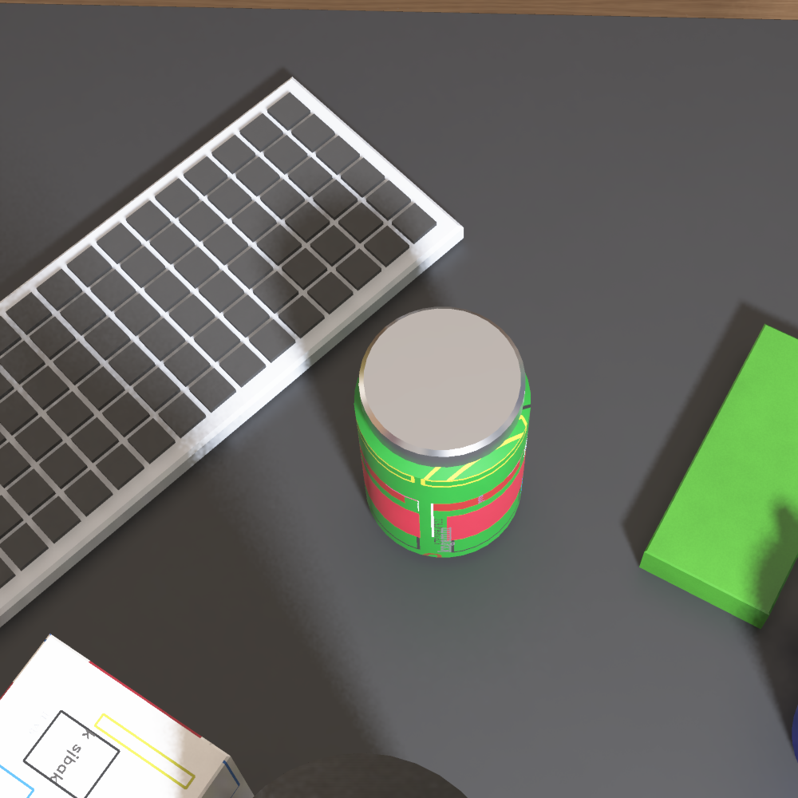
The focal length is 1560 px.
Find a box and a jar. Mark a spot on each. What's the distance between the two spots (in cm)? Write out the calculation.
Box: pixel (740, 492), depth ≈ 70.8 cm
Jar: pixel (443, 430), depth ≈ 61.9 cm
Gap across the image ≈ 14.1 cm
Depth gap = 70.8 - 61.9 = 8.9 cm
Straight-line distance = √(gap across the image² + depth gap²) = √(14.1² + 8.9²) = 16.7 cm
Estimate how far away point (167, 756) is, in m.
0.470
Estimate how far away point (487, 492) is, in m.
0.657
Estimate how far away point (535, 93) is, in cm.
83.2
